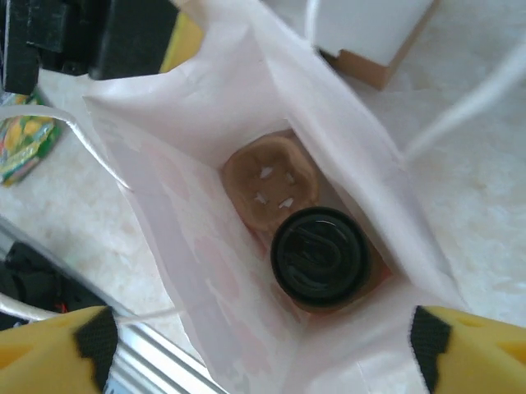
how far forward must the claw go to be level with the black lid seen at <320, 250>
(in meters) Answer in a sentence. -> Measured along the approach axis, the fingertips are short of the black lid seen at <320, 250> by 0.165 meters.
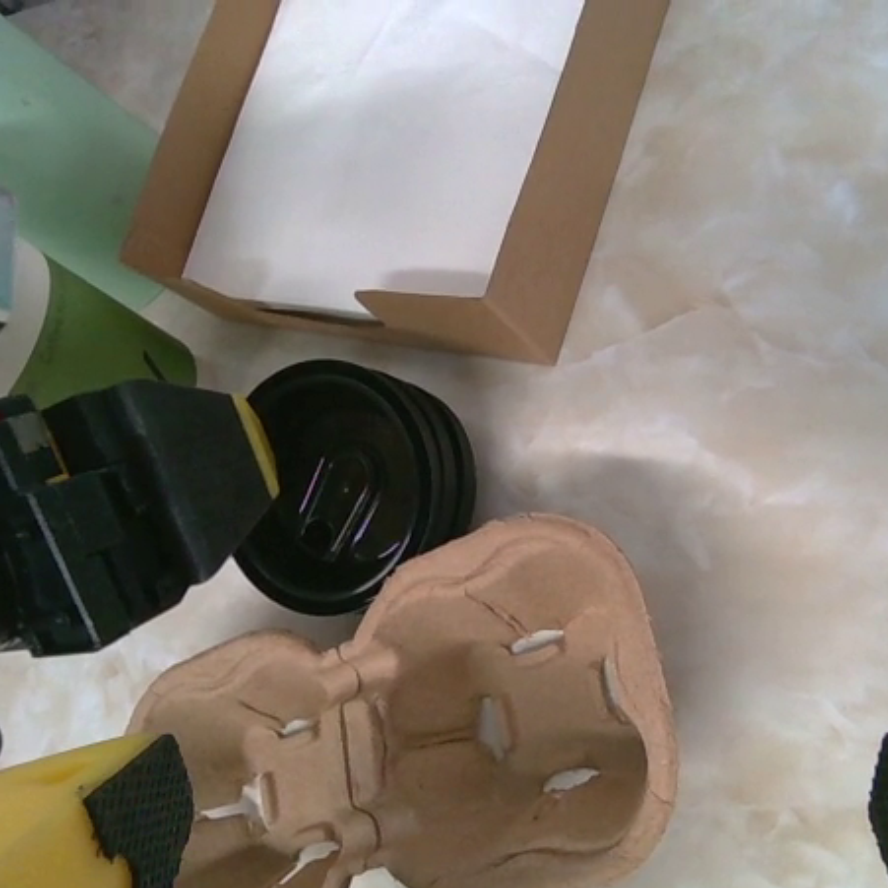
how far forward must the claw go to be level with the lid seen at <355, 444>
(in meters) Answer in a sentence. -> Measured along the approach axis, the fingertips are short of the lid seen at <355, 444> by 0.205 meters.
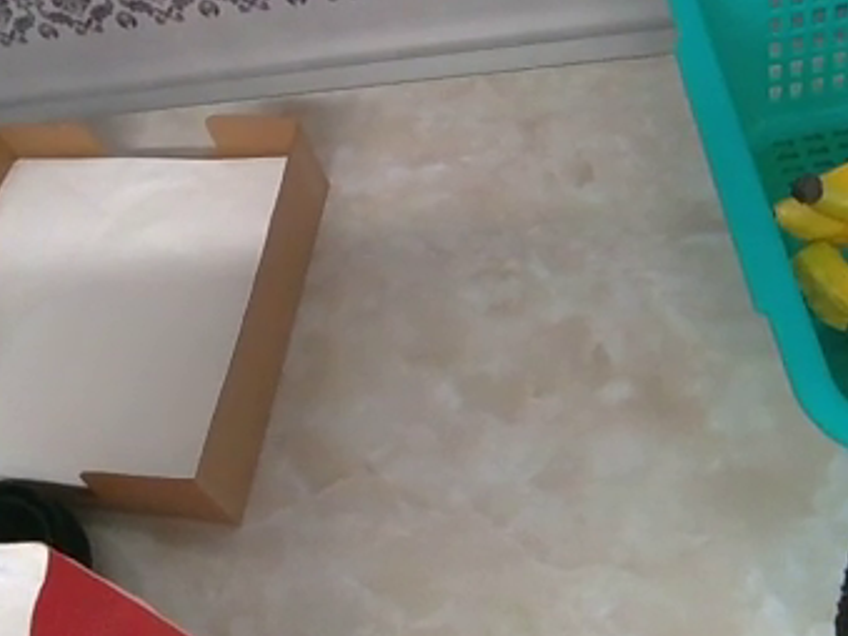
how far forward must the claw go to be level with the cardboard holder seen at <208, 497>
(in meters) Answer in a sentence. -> Measured along the approach axis, the fingertips are short of the cardboard holder seen at <208, 497> by 0.270 meters.
